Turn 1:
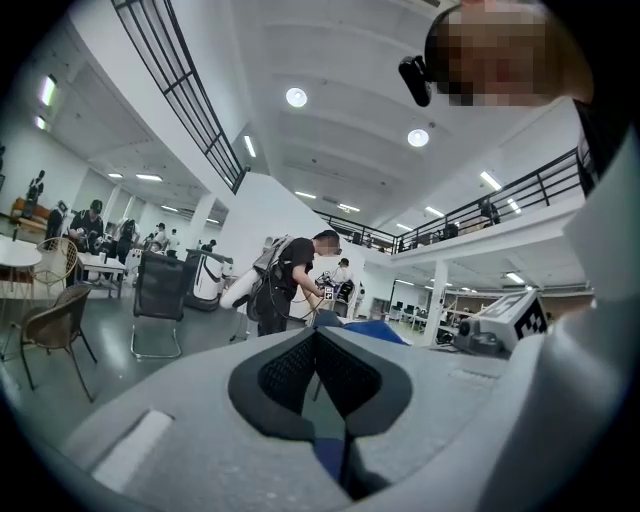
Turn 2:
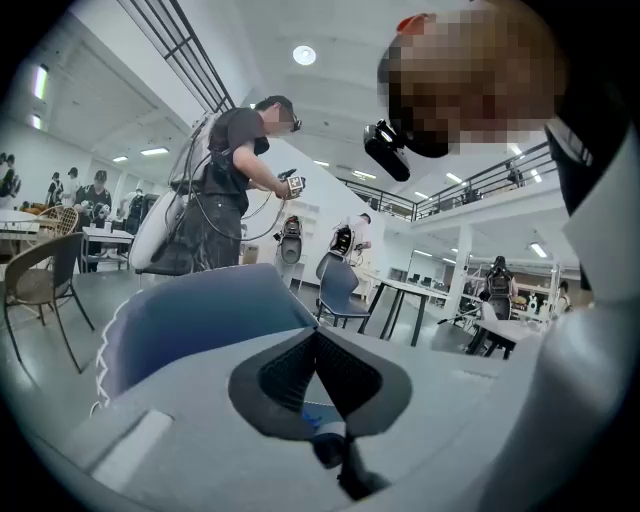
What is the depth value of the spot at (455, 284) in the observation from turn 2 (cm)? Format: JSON {"result_cm": 267}
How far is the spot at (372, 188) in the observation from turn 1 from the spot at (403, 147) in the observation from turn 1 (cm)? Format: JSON {"result_cm": 236}
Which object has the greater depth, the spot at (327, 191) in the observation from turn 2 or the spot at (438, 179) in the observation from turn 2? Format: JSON {"result": "spot at (438, 179) in the observation from turn 2"}
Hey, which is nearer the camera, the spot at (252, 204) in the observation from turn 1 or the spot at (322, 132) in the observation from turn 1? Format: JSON {"result": "spot at (252, 204) in the observation from turn 1"}
